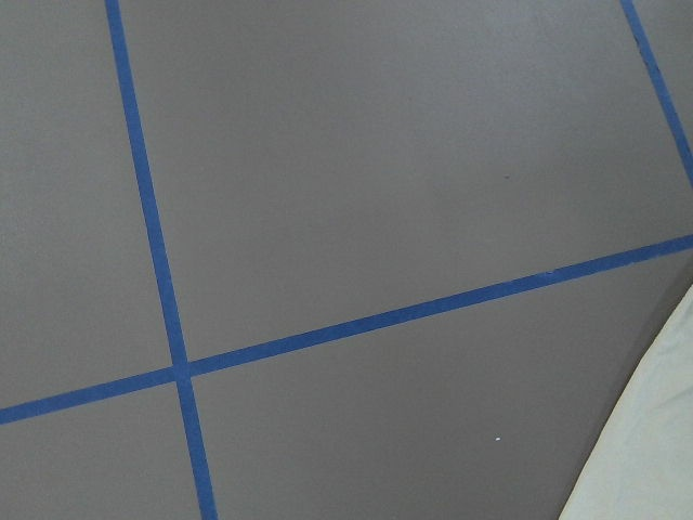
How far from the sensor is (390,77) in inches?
15.13

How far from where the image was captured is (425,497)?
0.33m

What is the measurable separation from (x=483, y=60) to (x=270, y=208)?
202 millimetres

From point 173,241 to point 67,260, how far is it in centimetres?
7.3

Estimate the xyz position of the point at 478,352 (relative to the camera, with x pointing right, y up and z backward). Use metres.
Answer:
(0.091, -0.063, -0.352)

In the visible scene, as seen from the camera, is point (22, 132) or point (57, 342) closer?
point (57, 342)

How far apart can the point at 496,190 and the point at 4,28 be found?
0.39 m

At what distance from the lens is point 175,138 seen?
36.7cm

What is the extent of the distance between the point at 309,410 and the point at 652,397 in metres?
0.24

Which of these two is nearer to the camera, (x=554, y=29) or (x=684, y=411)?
(x=684, y=411)

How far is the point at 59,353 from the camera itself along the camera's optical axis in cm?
33.7

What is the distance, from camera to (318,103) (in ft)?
1.24

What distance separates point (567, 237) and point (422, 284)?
11.4 centimetres

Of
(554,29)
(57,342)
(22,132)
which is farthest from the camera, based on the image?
(554,29)

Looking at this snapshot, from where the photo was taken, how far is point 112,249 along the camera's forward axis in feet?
1.15

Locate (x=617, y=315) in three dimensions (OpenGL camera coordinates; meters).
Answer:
(0.194, -0.038, -0.361)

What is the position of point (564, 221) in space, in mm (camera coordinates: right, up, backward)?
(161, 31, -372)

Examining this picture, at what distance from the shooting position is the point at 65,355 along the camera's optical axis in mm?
337

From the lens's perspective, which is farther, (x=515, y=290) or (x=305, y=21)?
(x=305, y=21)

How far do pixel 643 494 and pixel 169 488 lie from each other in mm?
315

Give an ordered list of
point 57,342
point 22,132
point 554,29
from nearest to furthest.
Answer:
1. point 57,342
2. point 22,132
3. point 554,29

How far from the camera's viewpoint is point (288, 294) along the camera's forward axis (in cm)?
35.2

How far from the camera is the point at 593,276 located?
1.199ft
